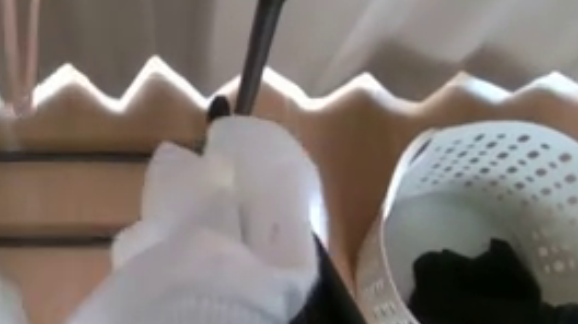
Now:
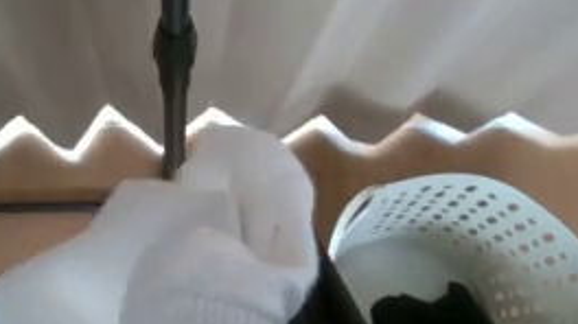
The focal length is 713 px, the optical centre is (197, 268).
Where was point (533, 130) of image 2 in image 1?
[576, 90]
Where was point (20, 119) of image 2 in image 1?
[69, 67]
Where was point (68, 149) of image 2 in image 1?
[115, 100]
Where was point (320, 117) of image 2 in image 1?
[365, 74]
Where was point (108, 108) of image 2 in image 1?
[155, 59]
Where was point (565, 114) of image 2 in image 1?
out of view
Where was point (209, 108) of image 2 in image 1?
hidden
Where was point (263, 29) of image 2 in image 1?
out of view
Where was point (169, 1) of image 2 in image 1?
out of view
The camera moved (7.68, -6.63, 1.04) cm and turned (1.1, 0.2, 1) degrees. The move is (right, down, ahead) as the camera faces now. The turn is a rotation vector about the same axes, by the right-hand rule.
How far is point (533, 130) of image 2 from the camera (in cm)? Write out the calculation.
Same point in image 1: (576, 90)
Lens distortion: small
Without the rotation = (576, 90) rotated by (-1.1, -0.2, -1) degrees = (568, 98)
Shift in x = 568 - 533 = 35 px
Pixels from centre = 568 - 197 = 371 px
Depth = (focal length * move right - pixels from centre * move ahead) / shift = (713 * 7.68 - 371 * 1.04) / 35 = (5475.84 - 385.84) / 35 = 5090 / 35 = 145.4 cm
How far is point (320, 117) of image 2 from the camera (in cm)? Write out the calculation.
Same point in image 1: (365, 74)
Lens distortion: small
Without the rotation = (365, 74) rotated by (-1.1, -0.2, -1) degrees = (358, 86)
Shift in x = 358 - 320 = 38 px
Pixels from centre = 358 - 197 = 161 px
Depth = (focal length * move right - pixels from centre * move ahead) / shift = (713 * 7.68 - 161 * 1.04) / 38 = (5475.84 - 167.44) / 38 = 5308.4 / 38 = 139.7 cm
